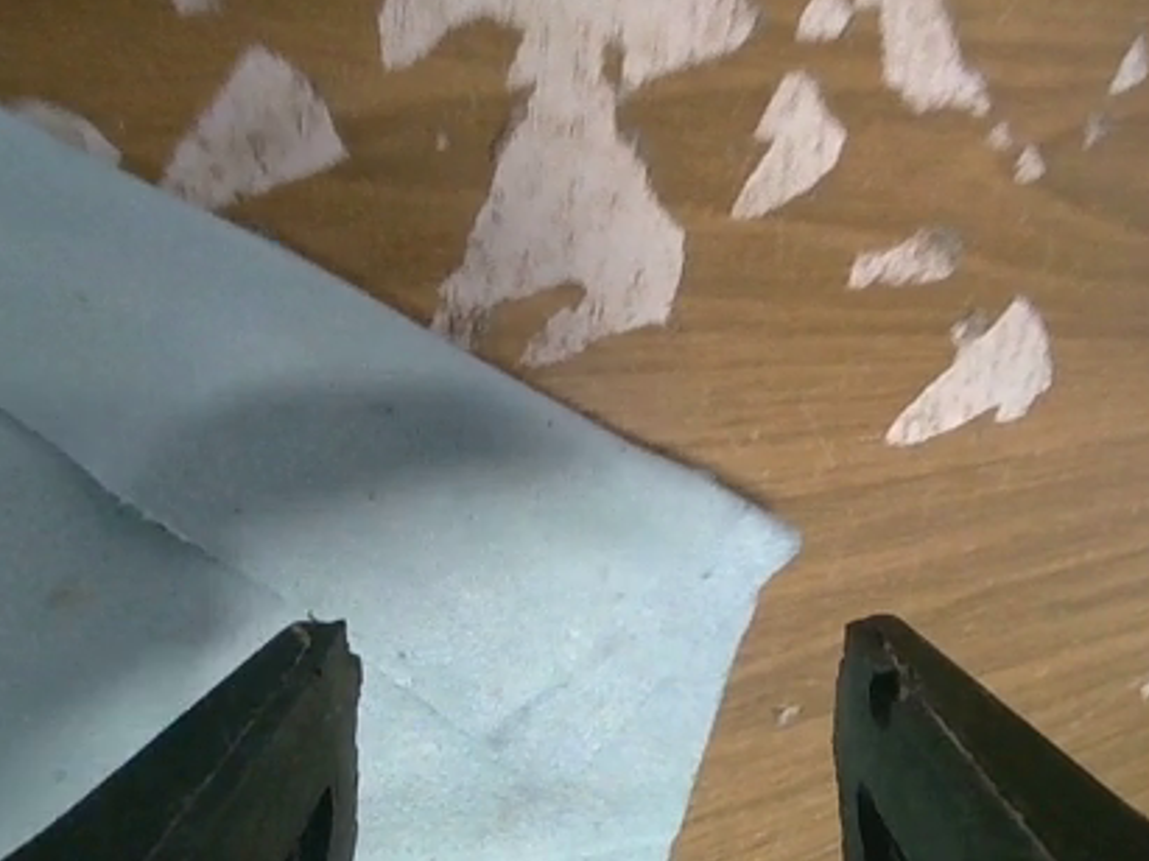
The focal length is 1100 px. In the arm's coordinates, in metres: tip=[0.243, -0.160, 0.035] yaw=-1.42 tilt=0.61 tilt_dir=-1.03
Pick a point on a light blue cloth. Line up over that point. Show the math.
Light blue cloth: at (540, 585)
Going straight down, the gripper lands at: (464, 576)
Error right in the image ~ 0.009 m
Error up in the image ~ -0.004 m
Image right, in the arm's axes = (cos(yaw), sin(yaw)) = (cos(-1.42), sin(-1.42)) = (0.150, -0.989)
Image up, in the arm's axes = (-sin(yaw), cos(yaw)) = (0.989, 0.150)
Move = error right * image right + error up * image up = 0.009 * (0.150, -0.989) + (-0.004) * (0.989, 0.150) = (-0.003, -0.010) m
Target = tip + move = (0.243, -0.160) + (-0.003, -0.010) = (0.240, -0.170) m
Length of the move = sqrt((-0.003)**2 + (-0.010)**2) = 0.010 m
Lined up already (within 0.02 m)? 0.010 < 0.02, so yes
